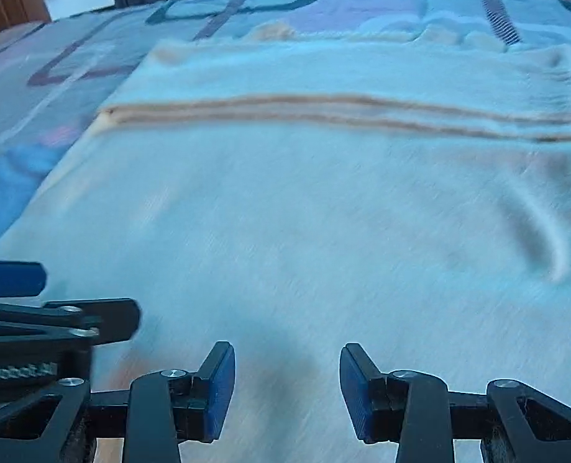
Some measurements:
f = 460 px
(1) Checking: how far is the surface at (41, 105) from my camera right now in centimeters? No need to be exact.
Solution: 44
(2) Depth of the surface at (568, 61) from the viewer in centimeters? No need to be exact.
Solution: 32
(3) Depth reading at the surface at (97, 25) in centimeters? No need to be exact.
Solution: 64
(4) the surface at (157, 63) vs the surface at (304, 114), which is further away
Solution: surface at (157, 63)
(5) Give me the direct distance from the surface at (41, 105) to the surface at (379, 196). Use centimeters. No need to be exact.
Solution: 39
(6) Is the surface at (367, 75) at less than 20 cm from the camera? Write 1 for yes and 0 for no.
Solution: 0
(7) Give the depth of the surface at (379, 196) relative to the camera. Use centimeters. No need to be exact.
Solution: 24
